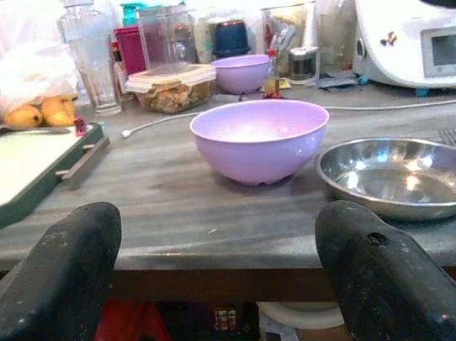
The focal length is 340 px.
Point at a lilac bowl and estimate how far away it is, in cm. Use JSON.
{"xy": [254, 151], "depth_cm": 30.6}
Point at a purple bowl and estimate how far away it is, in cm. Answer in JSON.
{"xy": [241, 73], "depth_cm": 67.9}
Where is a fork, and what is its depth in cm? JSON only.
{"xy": [450, 138], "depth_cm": 40.6}
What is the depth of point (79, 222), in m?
0.082
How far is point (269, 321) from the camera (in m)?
0.745
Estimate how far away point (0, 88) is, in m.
0.600
